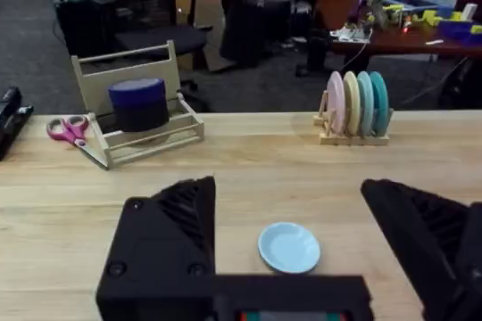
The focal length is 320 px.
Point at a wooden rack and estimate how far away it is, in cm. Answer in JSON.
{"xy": [128, 156], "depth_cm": 57.6}
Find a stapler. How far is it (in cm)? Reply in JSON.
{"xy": [5, 123], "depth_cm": 62.1}
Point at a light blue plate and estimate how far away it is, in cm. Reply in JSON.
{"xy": [289, 247], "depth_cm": 42.9}
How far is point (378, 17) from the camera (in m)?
1.410
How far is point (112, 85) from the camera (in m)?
0.591
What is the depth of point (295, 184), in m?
0.531
